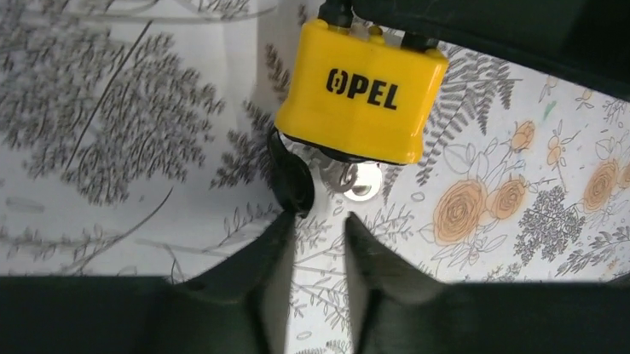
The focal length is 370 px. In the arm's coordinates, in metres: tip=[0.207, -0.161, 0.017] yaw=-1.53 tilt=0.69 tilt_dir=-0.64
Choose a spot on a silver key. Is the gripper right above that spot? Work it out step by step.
Silver key: pixel (361, 180)
Spot straight below the gripper: (313, 213)
Gap right in the image ≈ 0.025 m
Gap up in the image ≈ 0.009 m
Image right, in the arm's axes = (cos(yaw), sin(yaw)) = (cos(-1.53), sin(-1.53)) = (0.041, -0.999)
Image up, in the arm's axes = (-sin(yaw), cos(yaw)) = (0.999, 0.041)
Move = gap right * image right + gap up * image up = 0.025 * (0.041, -0.999) + 0.009 * (0.999, 0.041) = (0.010, -0.025) m
Goal = tip + move = (0.207, -0.161) + (0.010, -0.025) = (0.217, -0.186) m
Distance to move = sqrt(0.010^2 + (-0.025)^2) = 0.027 m
Lined up (within 0.02 m)? 0.027 >= 0.02, so no
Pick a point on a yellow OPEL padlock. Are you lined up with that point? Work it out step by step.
Yellow OPEL padlock: pixel (361, 104)
Spot straight below the gripper: (313, 213)
Gap right in the image ≈ 0.000 m
Gap up in the image ≈ 0.050 m
Image right, in the arm's axes = (cos(yaw), sin(yaw)) = (cos(-1.53), sin(-1.53)) = (0.041, -0.999)
Image up, in the arm's axes = (-sin(yaw), cos(yaw)) = (0.999, 0.041)
Move = gap right * image right + gap up * image up = 0.000 * (0.041, -0.999) + 0.050 * (0.999, 0.041) = (0.050, 0.002) m
Goal = tip + move = (0.207, -0.161) + (0.050, 0.002) = (0.257, -0.159) m
Distance to move = sqrt(0.050^2 + 0.002^2) = 0.050 m
Lined up (within 0.02 m)? 0.050 >= 0.02, so no
